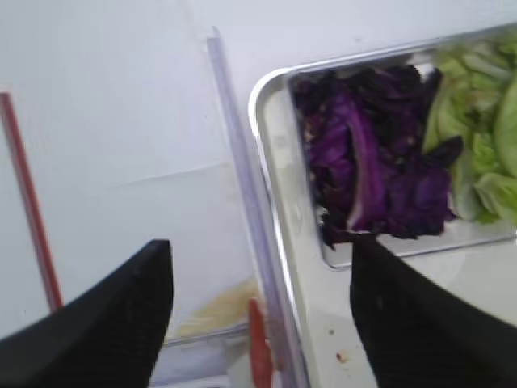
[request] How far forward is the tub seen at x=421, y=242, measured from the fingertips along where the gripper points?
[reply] Still 16.3 centimeters.
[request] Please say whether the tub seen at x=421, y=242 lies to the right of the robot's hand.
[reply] Yes.
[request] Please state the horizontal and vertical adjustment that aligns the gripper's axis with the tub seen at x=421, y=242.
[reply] You'd move 12.6 centimeters to the right and 9.0 centimeters down.
